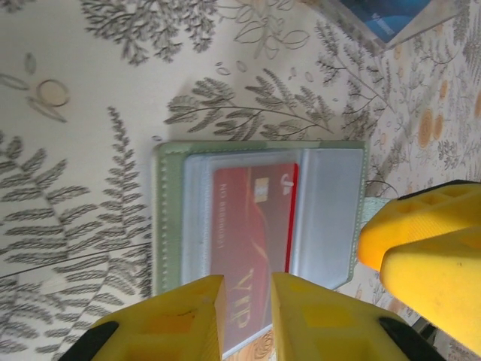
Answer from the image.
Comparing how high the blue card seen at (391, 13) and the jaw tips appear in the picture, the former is higher.
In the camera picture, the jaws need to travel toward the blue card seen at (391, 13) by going up.
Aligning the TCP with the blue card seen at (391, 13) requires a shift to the right.
